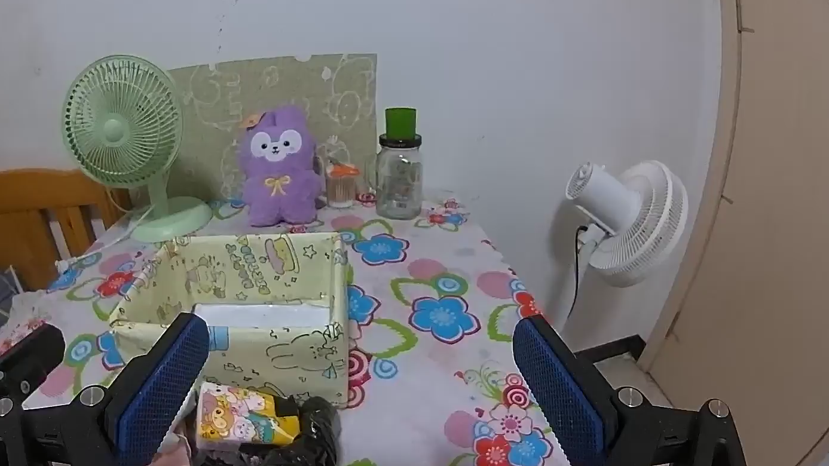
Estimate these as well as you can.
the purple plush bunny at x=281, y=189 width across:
5.0 inches
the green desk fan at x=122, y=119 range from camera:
17.7 inches
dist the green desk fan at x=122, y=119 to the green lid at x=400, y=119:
17.2 inches
